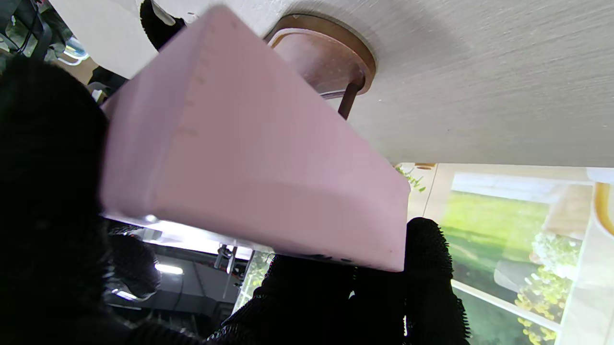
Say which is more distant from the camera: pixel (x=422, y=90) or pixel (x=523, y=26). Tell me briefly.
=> Farther: pixel (x=422, y=90)
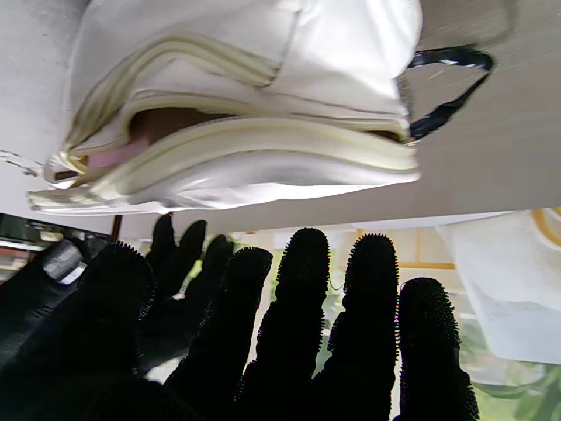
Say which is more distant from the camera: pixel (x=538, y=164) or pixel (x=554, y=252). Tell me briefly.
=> Farther: pixel (x=554, y=252)
